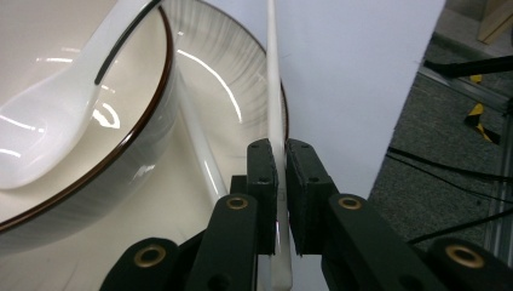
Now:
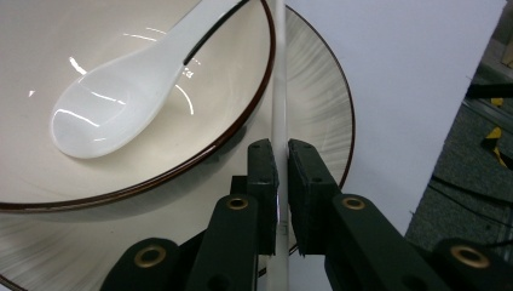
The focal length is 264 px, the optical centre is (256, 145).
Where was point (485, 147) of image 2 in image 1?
[469, 124]
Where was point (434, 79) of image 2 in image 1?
[381, 66]
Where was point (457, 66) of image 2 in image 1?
[404, 50]
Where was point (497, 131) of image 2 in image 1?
[479, 107]
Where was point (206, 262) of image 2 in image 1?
on the gripper
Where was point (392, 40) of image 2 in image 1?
[337, 31]
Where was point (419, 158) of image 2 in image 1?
[366, 147]
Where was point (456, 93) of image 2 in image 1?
[404, 78]
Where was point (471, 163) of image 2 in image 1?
[456, 141]
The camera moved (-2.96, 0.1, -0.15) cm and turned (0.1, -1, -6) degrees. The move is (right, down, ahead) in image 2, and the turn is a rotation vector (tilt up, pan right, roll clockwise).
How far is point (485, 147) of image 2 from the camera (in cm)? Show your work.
In image 1: (469, 124)
Lens distortion: small
With the camera's turn undone = (469, 124) rotated by (-0.1, 1, 6) degrees = (478, 147)
Shift in x = 478 - 485 = -7 px, too small to triangulate
Estimated depth ≈ 99.3 cm
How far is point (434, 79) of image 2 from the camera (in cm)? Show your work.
In image 1: (381, 66)
Lens distortion: small
With the camera's turn undone = (381, 66) rotated by (-0.1, 1, 6) degrees = (394, 80)
Shift in x = 394 - 434 = -40 px
Pixels from centre = 394 - 256 = 138 px
Depth = (focal length * move right - pixels from centre * move ahead) / shift = (264 * (-2.96) - 138 * (-0.15)) / (-40) = (-781.44 - (-20.7)) / (-40) = -760.74 / (-40) = 19.0 cm
